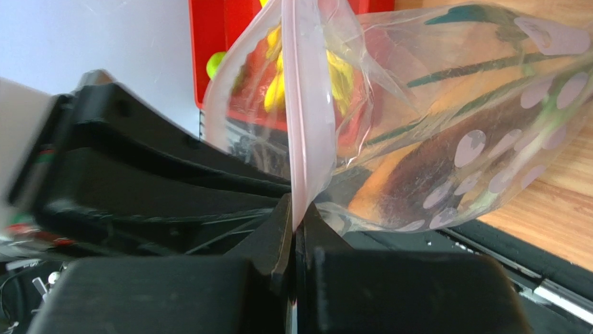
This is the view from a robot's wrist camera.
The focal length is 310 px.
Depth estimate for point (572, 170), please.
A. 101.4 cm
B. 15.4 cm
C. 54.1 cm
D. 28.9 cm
D.
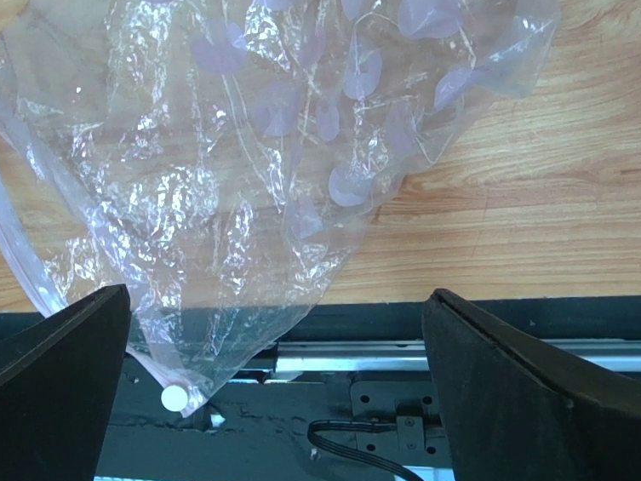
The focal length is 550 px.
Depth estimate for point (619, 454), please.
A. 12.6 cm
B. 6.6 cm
B.
